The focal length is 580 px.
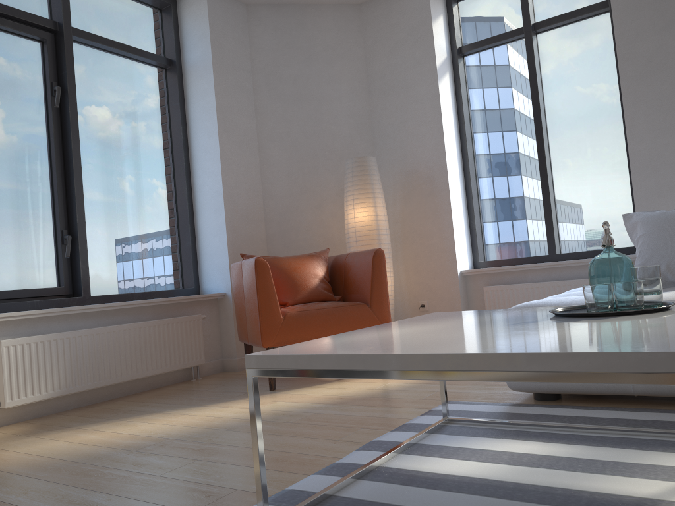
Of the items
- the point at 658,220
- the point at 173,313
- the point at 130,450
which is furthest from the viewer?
the point at 173,313

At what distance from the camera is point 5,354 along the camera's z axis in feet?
10.1

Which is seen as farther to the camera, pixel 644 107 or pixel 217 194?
pixel 217 194

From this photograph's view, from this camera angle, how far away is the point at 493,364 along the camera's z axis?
1.08 metres

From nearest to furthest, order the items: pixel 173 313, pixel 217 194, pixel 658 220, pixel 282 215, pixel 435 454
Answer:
pixel 435 454
pixel 658 220
pixel 173 313
pixel 217 194
pixel 282 215

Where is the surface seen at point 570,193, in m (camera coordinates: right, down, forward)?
(1.83, -0.47, 4.58)

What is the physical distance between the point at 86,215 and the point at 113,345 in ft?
3.24

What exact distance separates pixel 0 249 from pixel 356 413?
95.0 inches

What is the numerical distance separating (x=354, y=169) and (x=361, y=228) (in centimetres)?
47

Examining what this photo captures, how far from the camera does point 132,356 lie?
3.72 metres

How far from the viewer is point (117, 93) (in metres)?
4.33

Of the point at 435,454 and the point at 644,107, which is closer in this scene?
the point at 435,454

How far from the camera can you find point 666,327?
1210 mm

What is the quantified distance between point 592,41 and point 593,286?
3.60 m

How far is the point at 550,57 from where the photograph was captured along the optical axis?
4.66 m

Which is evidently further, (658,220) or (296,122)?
(296,122)

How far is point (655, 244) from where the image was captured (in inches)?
111

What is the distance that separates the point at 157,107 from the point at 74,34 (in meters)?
0.80

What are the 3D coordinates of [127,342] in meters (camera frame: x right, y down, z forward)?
(-1.33, 0.57, 3.69)

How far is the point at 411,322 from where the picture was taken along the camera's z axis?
76.6 inches

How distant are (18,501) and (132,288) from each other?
8.19ft

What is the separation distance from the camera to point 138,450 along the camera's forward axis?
2.35 m

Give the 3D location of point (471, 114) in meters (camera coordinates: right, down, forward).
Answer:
(1.15, -1.19, 5.03)
